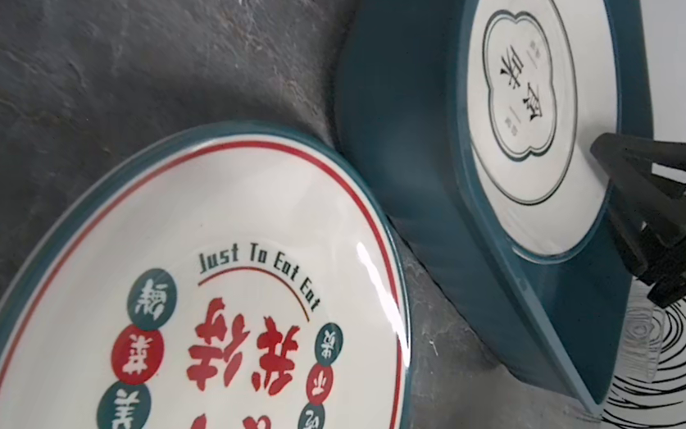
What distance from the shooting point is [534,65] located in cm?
36.2

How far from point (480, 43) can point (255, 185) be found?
0.551ft

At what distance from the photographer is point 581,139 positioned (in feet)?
1.296

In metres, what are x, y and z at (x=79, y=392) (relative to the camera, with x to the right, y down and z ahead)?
(-0.075, 0.048, 0.151)

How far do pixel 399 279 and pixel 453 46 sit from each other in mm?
106

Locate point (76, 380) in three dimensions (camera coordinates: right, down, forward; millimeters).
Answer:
(-75, 44, 150)

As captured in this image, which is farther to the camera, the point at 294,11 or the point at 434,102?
the point at 294,11

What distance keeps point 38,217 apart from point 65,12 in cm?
5.3

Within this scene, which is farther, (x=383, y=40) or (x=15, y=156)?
(x=383, y=40)

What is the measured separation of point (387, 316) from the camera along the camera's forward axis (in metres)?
0.260

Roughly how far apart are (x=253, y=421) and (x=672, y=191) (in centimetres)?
32.0

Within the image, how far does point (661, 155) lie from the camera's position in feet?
1.176

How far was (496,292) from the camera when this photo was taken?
0.281 m

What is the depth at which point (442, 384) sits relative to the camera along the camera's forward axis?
35.2 centimetres

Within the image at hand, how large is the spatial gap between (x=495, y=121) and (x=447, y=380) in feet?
0.514

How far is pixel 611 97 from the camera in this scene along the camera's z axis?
1.380 feet

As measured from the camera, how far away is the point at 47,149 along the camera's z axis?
152mm

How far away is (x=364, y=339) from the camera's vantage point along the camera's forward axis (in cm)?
25.7

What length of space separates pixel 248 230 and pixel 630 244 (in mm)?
287

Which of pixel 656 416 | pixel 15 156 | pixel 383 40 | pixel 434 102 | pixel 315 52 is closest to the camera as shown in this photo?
pixel 15 156

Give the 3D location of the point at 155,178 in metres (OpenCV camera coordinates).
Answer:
(-0.053, -0.009, 0.155)

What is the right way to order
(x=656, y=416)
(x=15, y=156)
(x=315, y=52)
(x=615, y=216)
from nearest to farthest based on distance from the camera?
(x=15, y=156)
(x=315, y=52)
(x=615, y=216)
(x=656, y=416)

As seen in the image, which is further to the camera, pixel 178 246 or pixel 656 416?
pixel 656 416
